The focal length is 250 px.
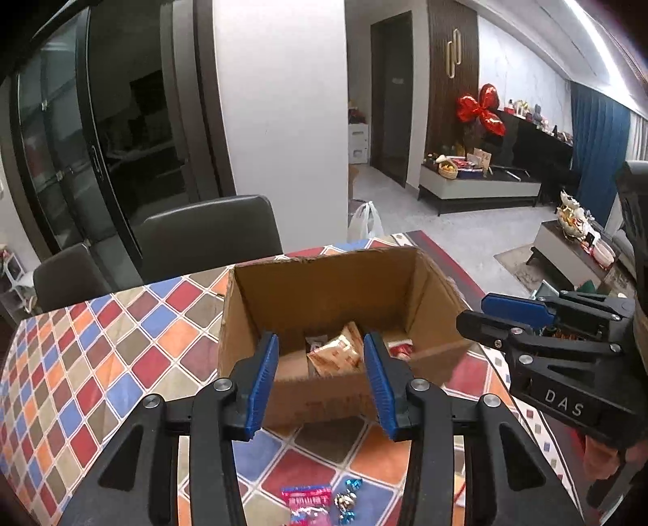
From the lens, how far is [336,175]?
1.240 meters

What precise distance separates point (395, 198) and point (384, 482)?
2.518m

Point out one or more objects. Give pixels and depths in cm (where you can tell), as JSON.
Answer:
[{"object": "open cardboard box", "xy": [324, 279], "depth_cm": 30.4}, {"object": "pink snack packet", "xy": [305, 502]}, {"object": "chequered table", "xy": [101, 348]}, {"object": "red-and-white packet", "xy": [400, 348], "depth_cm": 33.1}, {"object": "white plastic bag", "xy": [364, 221], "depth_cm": 148.9}, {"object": "orange snack packet", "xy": [337, 354], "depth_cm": 30.6}]

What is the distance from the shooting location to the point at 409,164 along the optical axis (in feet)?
7.674

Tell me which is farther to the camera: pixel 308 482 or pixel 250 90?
pixel 250 90

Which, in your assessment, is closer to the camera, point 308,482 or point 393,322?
point 308,482

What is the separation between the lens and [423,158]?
2.088m

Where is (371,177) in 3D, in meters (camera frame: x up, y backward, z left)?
(1.213, -2.860, -0.629)

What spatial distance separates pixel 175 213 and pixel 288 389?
0.538 meters

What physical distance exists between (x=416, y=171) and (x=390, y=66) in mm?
1385

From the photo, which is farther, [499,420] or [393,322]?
[393,322]

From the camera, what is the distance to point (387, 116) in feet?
8.354

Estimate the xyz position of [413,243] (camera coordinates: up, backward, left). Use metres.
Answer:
(0.074, -0.551, -0.217)

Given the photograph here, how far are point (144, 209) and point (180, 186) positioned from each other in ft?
1.803

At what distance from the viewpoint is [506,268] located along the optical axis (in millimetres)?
1505

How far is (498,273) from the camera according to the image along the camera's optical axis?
4.864ft

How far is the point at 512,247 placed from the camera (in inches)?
67.01

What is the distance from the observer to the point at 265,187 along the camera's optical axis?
118.1 cm
